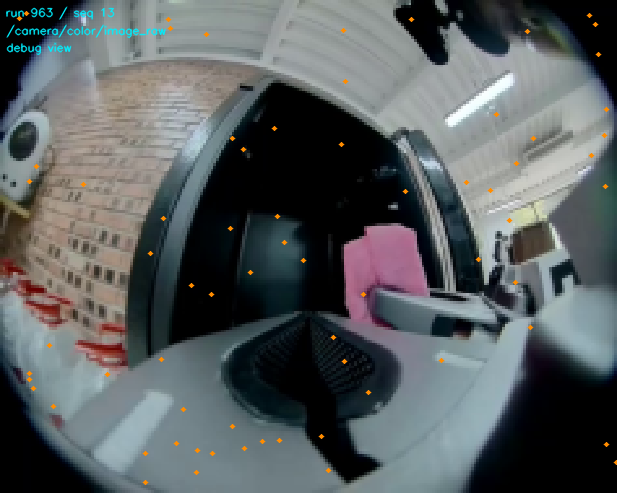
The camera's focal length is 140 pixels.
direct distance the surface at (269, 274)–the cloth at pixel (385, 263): 32.9 centimeters
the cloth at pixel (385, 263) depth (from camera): 12.4 centimeters
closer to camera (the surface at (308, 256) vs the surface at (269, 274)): the surface at (269, 274)
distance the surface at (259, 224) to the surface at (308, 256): 17.6 centimeters
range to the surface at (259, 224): 41.6 centimeters
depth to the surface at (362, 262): 13.7 centimeters
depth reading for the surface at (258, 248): 39.7 centimeters
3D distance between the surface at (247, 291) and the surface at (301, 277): 15.8 centimeters
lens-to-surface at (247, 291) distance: 35.3 centimeters
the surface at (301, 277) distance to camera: 42.8 centimeters
